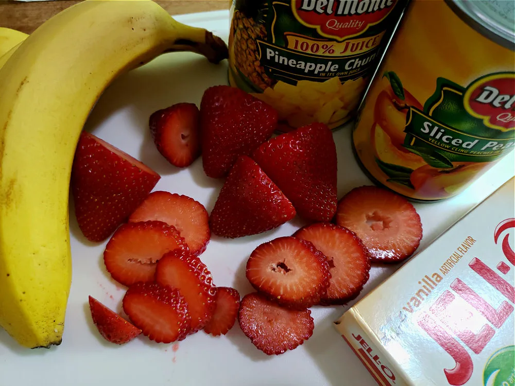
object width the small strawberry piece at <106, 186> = 42 millimetres
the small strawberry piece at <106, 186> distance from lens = 265 millimetres
